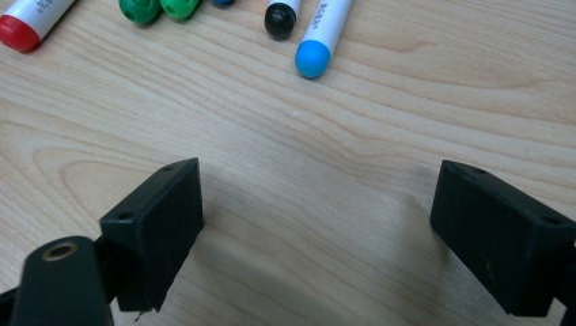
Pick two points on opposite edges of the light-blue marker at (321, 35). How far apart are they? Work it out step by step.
Real span ≈ 1.3 cm
Endpoints: (307, 30), (336, 41)
Apparent span = √((336 − 307)² + (41 − 30)²) = 31 px
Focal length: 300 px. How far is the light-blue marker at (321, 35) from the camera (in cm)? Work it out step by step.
Distance = focal length × real span ÷ apparent span = 300 × 1.3 ÷ 31 = 12.6 cm
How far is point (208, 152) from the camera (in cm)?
11.5
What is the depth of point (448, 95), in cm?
12.7
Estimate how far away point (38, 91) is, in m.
0.13
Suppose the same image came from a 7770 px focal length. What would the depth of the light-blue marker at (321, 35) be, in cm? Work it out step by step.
Distance = focal length × real span ÷ apparent span = 7770 × 1.3 ÷ 31 = 325.8 cm
